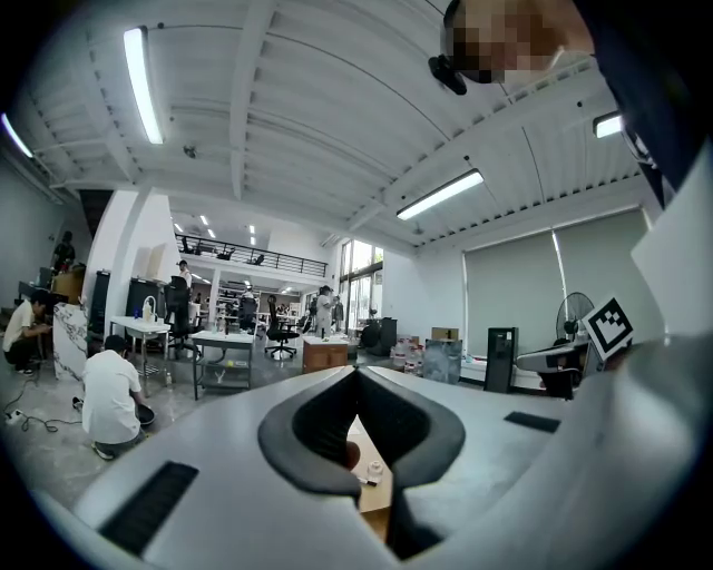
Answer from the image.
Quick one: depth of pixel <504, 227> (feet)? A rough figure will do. 8 feet
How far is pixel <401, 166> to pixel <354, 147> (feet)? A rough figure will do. 2 feet
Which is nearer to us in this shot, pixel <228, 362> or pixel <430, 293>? Pixel <228, 362>
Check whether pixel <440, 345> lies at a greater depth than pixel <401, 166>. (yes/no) Yes
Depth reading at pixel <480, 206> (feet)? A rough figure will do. 7 feet
